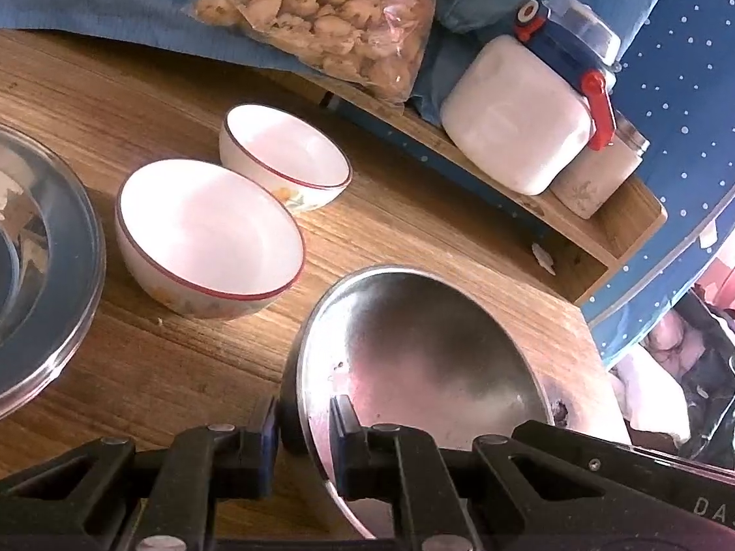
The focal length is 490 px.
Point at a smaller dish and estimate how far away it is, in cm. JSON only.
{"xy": [207, 242], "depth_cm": 23.1}
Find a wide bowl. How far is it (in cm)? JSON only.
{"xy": [417, 354], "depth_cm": 20.6}
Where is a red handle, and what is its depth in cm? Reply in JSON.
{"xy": [594, 89], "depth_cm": 28.4}
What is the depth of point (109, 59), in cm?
34.2
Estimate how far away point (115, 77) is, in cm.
32.7
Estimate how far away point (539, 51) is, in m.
0.298
